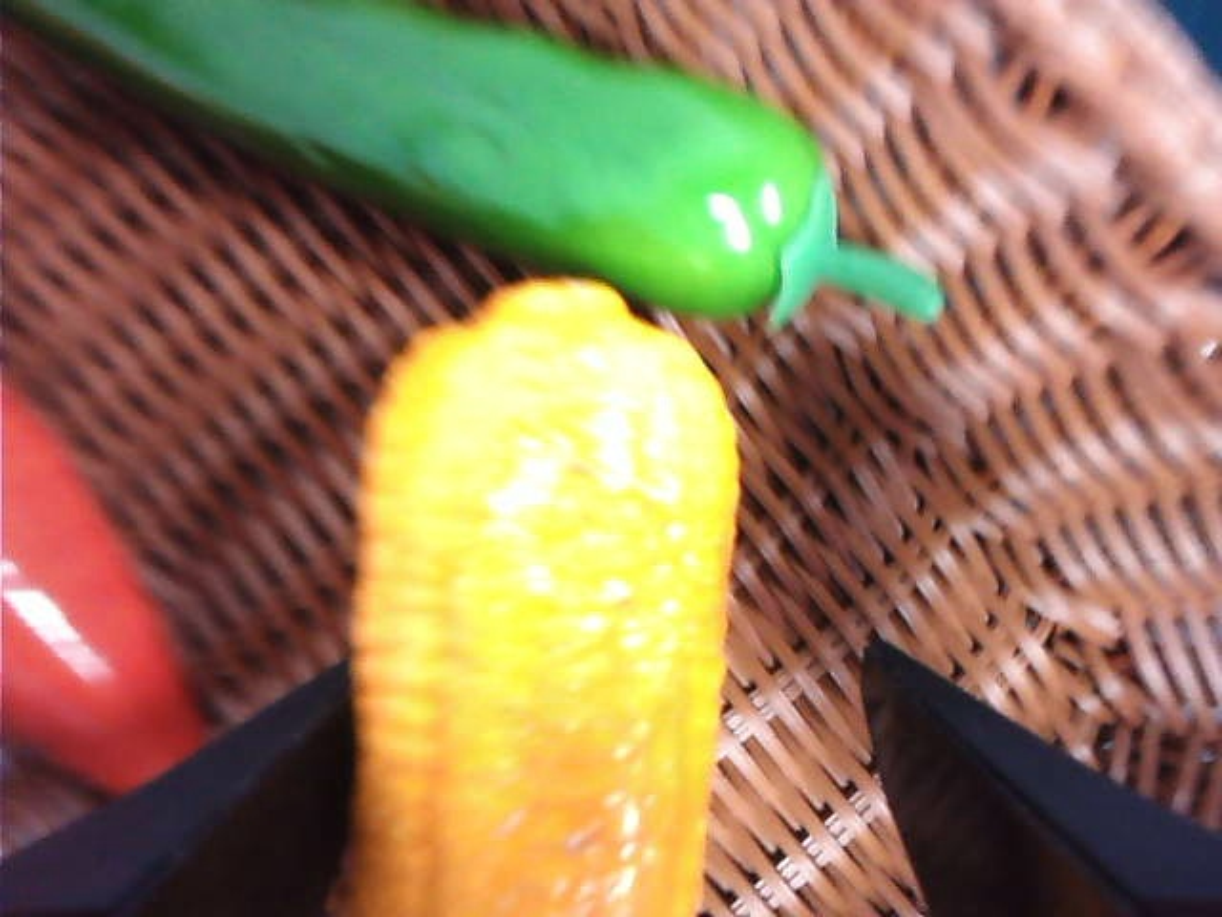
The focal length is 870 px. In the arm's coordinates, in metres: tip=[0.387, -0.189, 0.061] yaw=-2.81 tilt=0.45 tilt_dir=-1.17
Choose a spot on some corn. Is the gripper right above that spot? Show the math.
Corn: at (545, 612)
Going straight down, the gripper lands at: (632, 668)
Gap right in the image ≈ -0.008 m
Gap up in the image ≈ 0.010 m
Image right, in the arm's axes = (cos(yaw), sin(yaw)) = (cos(-2.81), sin(-2.81)) = (-0.946, -0.326)
Image up, in the arm's axes = (-sin(yaw), cos(yaw)) = (0.326, -0.946)
Move = gap right × image right + gap up × image up = -0.008 × (-0.946, -0.326) + 0.010 × (0.326, -0.946) = (0.011, -0.007) m
New position = tip + move = (0.387, -0.189) + (0.011, -0.007) = (0.398, -0.196) m
Length of the move = √(0.011² + (-0.007)²) = 0.013 m
Lined up (within 0.02 m)? 0.013 < 0.02, so yes
